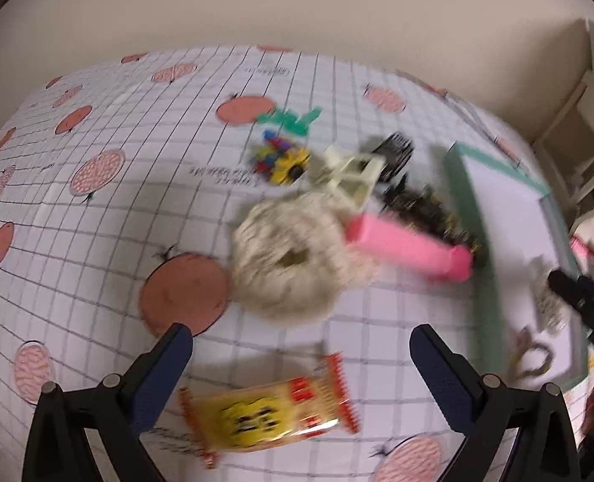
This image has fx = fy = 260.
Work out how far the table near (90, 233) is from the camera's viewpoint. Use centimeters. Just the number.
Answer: 17.9
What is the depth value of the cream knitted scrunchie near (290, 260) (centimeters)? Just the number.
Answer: 15.9
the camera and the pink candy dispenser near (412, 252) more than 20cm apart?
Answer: no
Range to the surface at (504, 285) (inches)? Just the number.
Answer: 7.8
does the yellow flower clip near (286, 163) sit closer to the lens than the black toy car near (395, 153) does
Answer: yes
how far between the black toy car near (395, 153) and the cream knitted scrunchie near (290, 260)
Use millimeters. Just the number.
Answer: 151
